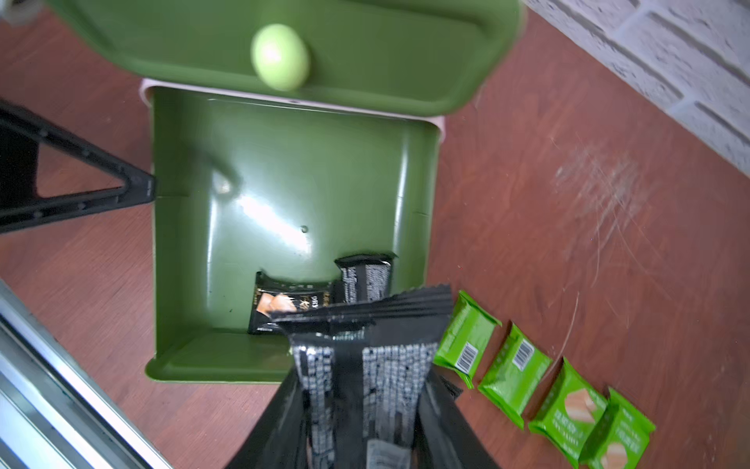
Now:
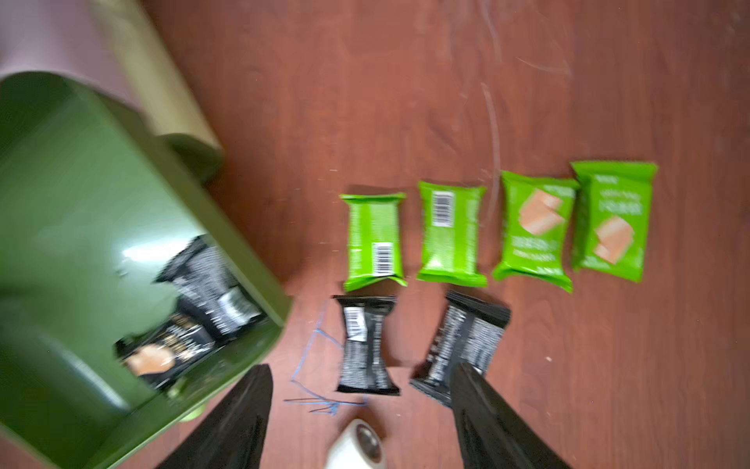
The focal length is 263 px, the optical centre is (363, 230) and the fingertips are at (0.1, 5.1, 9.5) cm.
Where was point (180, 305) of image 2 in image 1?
[334, 287]
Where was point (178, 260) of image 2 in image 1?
[360, 257]
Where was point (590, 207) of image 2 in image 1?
[610, 426]
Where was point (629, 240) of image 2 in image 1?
[622, 466]
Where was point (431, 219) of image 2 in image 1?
[512, 356]
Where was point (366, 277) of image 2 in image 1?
[447, 361]
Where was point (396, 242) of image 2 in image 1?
[481, 352]
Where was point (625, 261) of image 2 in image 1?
out of view
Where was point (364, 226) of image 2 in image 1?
[466, 324]
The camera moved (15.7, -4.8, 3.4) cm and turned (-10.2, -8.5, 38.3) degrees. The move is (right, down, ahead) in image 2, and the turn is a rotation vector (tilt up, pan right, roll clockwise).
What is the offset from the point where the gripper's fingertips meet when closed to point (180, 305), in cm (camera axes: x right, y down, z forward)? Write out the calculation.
Same point in image 1: (334, 287)
Lens distortion: small
Corrected for the turn = (334, 287) rotated by (10.2, 8.5, -38.3) degrees = (396, 236)
Parallax in x = 396 − 180 = 216 px
Pixels from centre = 396 − 363 = 33 px
Depth = (focal length × move right − pixels from centre × move ahead) / parallax = (263 × 15.7 − 33 × 3.4) / 216 = (4129.1 − 112.2) / 216 = 4016.9 / 216 = 18.6 cm
Right of the camera ≈ -12.9 cm
Down from the camera ≈ 4.9 cm
Offset = (right, down, depth) − fingertips = (-12.9, 4.9, 18.6) − (0.1, 5.1, 9.5) = (-13.0, -0.2, 9.1) cm
Would the fingertips close on that exact spot? no
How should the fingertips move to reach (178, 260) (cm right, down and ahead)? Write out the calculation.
Same point in image 1: (360, 257)
Lens distortion: small
Corrected for the turn = (360, 257) rotated by (10.2, 8.5, -38.3) degrees = (399, 197)
Parallax in x = 399 − 178 = 221 px
Pixels from centre = 399 − 363 = 36 px
Depth = (focal length × move right − pixels from centre × move ahead) / parallax = (263 × 15.7 − 36 × 3.4) / 221 = (4129.1 − 122.4) / 221 = 4006.7 / 221 = 18.1 cm
Right of the camera ≈ -12.7 cm
Down from the camera ≈ 1.9 cm
Offset = (right, down, depth) − fingertips = (-12.7, 1.9, 18.1) − (0.1, 5.1, 9.5) = (-12.8, -3.2, 8.6) cm
Would the fingertips close on that exact spot? no
